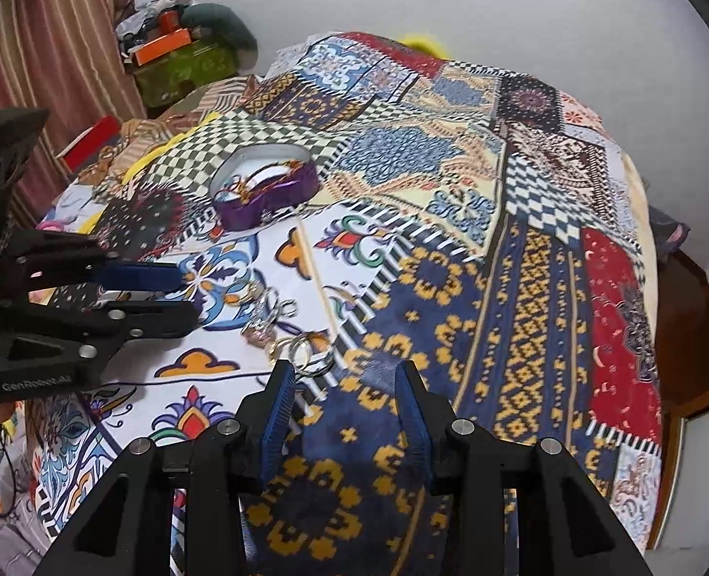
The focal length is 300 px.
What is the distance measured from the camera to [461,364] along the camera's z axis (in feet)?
0.49

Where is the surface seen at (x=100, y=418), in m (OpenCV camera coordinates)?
(-0.118, 0.061, 0.094)

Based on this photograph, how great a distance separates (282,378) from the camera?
0.342 ft

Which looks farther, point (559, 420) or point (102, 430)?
point (559, 420)

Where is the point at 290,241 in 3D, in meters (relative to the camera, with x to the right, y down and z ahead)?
(-0.041, -0.030, 0.192)

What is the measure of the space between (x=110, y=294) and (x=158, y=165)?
248mm

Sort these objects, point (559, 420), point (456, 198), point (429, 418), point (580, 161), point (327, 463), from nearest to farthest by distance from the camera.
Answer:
point (429, 418) → point (327, 463) → point (559, 420) → point (456, 198) → point (580, 161)

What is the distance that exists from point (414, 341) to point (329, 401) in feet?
0.17

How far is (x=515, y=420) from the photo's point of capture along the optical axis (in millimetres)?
129

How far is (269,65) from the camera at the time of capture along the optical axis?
1310 mm

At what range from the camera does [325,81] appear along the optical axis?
454 mm

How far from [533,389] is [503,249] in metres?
0.11

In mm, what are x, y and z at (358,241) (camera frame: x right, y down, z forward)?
(3, -29, 192)

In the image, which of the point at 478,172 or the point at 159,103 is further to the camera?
the point at 159,103

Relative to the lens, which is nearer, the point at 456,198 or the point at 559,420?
the point at 559,420

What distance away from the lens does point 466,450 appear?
6.8cm

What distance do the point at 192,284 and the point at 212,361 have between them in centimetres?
6.2

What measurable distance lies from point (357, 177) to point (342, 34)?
21.38 inches

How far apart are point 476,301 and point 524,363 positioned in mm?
50

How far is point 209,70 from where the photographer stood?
45.67 inches

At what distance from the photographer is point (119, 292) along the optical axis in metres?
0.17

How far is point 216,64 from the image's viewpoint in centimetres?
117.8

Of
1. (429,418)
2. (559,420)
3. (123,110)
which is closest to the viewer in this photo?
(429,418)
